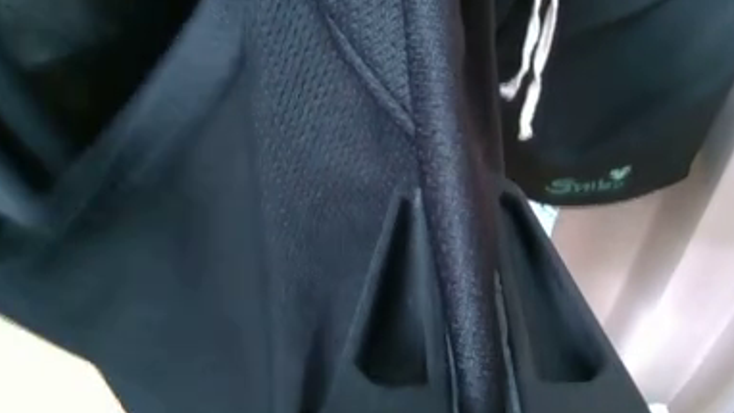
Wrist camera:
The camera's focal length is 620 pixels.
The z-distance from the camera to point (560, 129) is 58.8 cm.
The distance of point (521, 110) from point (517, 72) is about 4.6 cm.
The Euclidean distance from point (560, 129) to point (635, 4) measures 12.9 cm.
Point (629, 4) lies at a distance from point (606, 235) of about 44.2 cm.
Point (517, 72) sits 48.6 cm from the camera.
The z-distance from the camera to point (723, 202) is 67.8 cm.
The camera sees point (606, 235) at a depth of 88.5 cm.
